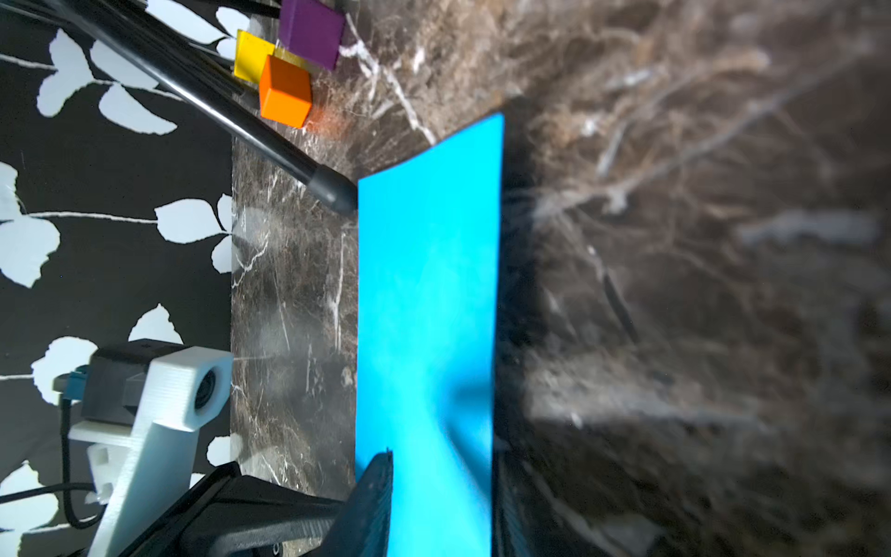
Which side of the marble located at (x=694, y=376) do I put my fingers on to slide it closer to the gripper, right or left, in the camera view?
Right.
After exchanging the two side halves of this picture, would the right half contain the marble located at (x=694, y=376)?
No.
